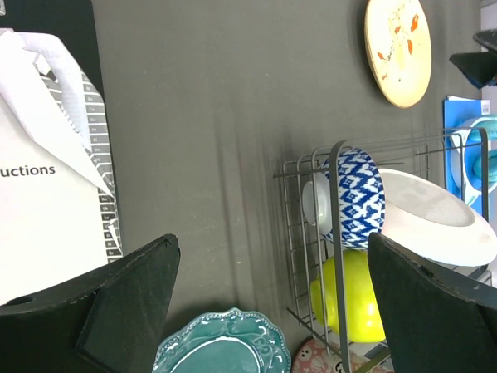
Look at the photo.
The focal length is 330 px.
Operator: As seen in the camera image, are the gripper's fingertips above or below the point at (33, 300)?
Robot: above
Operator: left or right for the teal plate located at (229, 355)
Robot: left
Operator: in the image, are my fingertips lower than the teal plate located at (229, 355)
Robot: no
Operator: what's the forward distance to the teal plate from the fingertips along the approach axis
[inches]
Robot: 0.7 inches
